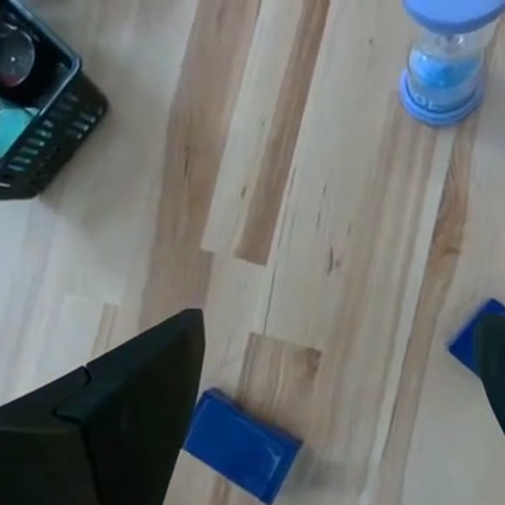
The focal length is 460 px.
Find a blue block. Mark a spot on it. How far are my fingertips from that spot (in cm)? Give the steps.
Where the fingertips would meet: pixel (337, 336), depth ≈ 11.0 cm
Blue block: pixel (243, 448), depth ≈ 24.6 cm
Ahead = object depth − fingertip depth = 24.6 − 11.0 = 13.6 cm
Right of the fingertips ≈ -3.8 cm
Down from the fingertips ≈ 8.5 cm
Distance = √(ahead² + right² + down²) = √(13.6² + (-3.8)² + 8.5²) = 16.5 cm
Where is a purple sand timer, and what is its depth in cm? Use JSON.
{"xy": [442, 77], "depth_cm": 21.9}
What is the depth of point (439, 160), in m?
0.25
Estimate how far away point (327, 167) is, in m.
0.27
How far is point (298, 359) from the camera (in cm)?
26.0
